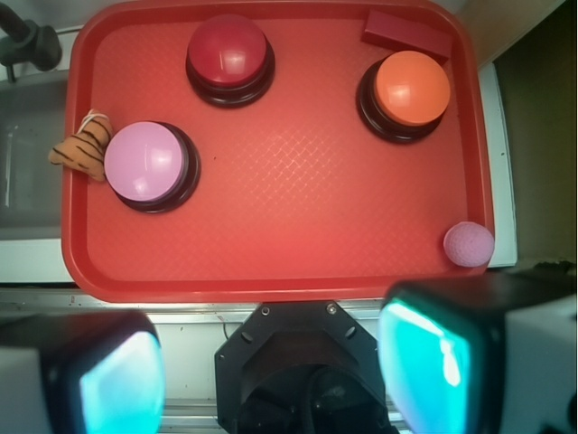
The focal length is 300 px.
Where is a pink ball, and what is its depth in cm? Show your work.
Pixel: (469, 242)
Opposite edges: (442, 244), (494, 244)
Apparent span = 494 - 442 = 52 px
Actual span ≈ 4.5 cm
Distance = focal length * actual span / apparent span = 300 * 4.5 / 52 = 26.0 cm
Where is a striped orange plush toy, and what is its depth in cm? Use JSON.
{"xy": [84, 147], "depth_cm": 25.1}
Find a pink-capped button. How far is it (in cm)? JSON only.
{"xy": [145, 163], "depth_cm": 25.1}
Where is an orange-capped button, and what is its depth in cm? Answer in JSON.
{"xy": [411, 89], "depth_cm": 25.6}
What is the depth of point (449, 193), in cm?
28.8
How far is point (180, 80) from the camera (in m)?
0.293
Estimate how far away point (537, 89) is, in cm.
25.3
